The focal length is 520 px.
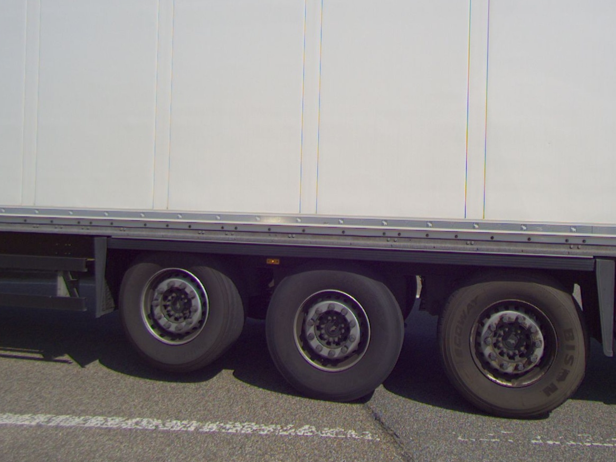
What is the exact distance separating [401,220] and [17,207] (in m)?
3.27

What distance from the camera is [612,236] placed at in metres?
3.62

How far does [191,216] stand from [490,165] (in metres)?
2.33

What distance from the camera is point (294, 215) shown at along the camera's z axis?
3.89m

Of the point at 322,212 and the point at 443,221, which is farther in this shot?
the point at 322,212

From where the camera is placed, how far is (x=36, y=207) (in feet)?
14.9

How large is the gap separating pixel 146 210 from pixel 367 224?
1.77m

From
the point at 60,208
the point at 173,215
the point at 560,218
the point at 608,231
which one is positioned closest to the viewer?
the point at 608,231

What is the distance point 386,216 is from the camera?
3707 mm

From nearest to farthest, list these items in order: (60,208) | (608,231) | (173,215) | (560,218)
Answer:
(608,231)
(560,218)
(173,215)
(60,208)

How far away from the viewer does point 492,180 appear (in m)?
3.85

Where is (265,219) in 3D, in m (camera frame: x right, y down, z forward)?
(-0.32, -0.09, 4.03)

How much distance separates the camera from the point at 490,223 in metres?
3.51

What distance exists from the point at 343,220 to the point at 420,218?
561 millimetres

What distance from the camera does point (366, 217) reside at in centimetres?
374

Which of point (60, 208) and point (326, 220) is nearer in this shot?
point (326, 220)

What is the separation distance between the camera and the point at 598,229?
334cm

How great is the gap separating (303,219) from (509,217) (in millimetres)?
1551

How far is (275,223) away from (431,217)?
132 cm

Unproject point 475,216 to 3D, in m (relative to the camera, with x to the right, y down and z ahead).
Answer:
(1.29, -0.11, 3.93)

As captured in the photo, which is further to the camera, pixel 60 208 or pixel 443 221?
pixel 60 208

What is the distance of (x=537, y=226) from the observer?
3442 millimetres

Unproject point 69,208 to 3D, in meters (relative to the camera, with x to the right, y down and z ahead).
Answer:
(-1.97, -0.19, 4.45)
